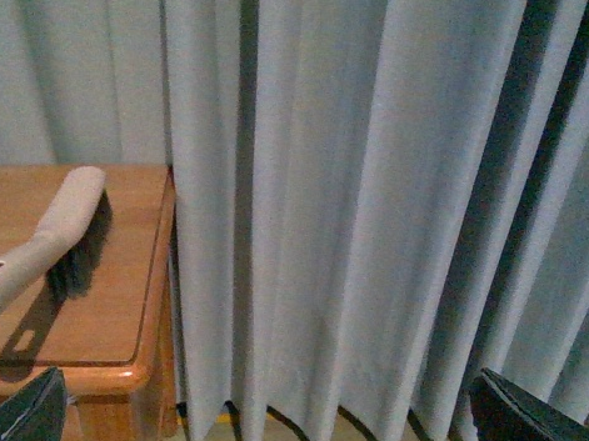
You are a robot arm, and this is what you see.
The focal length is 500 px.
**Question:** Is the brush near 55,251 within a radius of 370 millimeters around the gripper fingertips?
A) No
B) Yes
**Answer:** B

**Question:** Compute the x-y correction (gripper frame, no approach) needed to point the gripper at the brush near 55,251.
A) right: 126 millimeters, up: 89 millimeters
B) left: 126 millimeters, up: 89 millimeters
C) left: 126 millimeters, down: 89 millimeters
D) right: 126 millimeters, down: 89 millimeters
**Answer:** C

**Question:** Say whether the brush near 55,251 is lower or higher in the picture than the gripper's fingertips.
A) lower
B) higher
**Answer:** B

